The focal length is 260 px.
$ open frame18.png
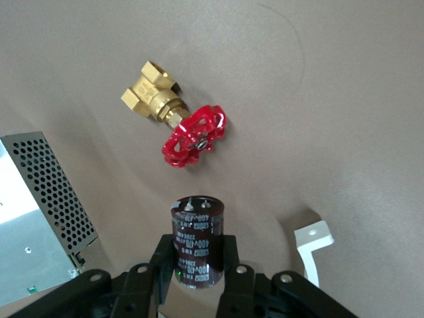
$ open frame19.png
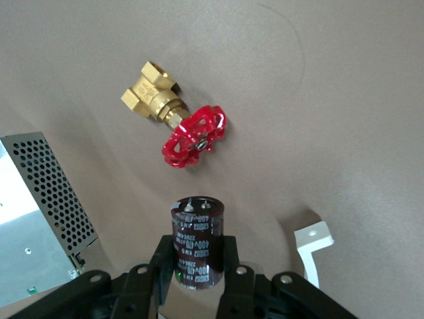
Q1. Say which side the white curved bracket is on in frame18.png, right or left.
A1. right

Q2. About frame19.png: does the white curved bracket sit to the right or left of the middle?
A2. right

